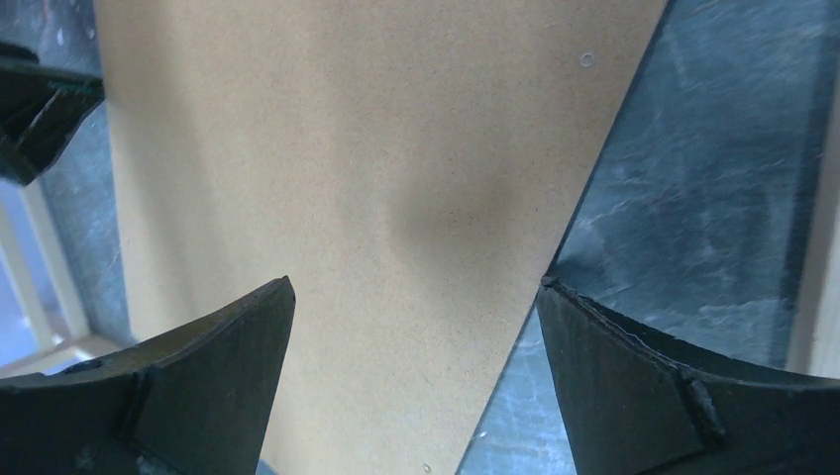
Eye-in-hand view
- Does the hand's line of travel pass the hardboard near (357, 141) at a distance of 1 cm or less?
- No.
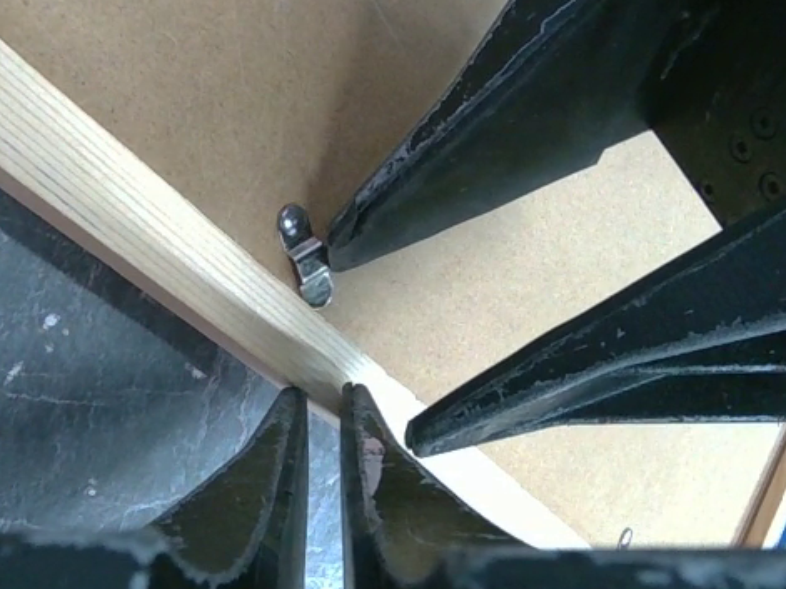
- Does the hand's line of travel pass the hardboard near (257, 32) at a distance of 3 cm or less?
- No.
